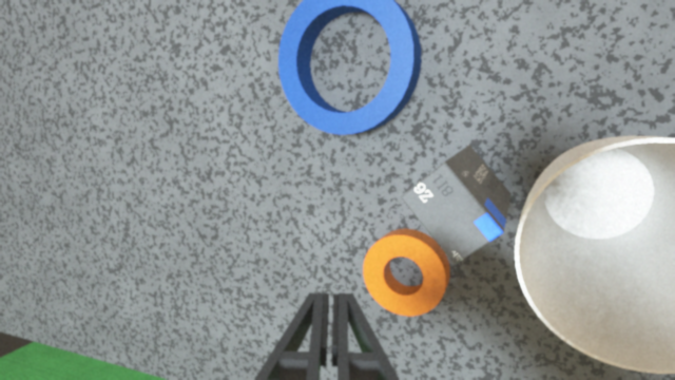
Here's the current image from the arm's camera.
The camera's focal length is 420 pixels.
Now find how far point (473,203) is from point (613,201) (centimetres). ~12 cm
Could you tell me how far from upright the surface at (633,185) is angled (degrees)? ~90°
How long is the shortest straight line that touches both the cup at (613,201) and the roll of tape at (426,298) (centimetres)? ~8 cm
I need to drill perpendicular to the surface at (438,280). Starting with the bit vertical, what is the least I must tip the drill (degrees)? ~0°
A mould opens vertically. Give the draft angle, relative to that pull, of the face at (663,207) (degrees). ~9°
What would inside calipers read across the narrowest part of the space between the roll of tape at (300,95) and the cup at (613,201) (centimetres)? ~10 cm
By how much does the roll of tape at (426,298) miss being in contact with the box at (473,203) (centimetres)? ~4 cm
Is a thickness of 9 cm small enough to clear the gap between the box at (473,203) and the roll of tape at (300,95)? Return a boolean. False
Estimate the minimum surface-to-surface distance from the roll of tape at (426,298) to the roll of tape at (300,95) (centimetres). ~8 cm
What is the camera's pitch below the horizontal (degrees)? ~64°
